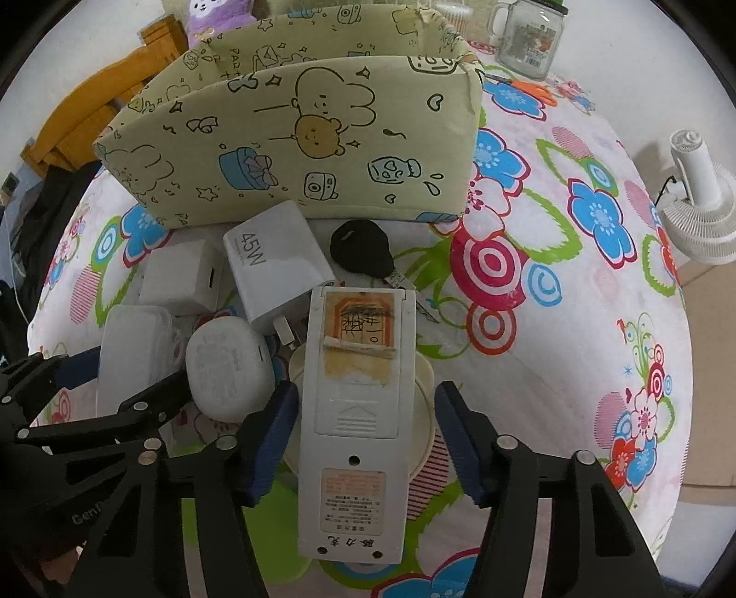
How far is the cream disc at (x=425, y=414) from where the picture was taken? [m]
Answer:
0.121 m.
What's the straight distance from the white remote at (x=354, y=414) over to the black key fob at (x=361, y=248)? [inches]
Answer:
3.5 in.
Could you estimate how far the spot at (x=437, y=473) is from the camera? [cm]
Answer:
12.0 cm.
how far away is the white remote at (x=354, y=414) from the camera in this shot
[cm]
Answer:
10.2 cm.
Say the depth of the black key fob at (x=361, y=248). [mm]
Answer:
152 mm.
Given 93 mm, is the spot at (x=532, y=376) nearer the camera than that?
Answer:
No.
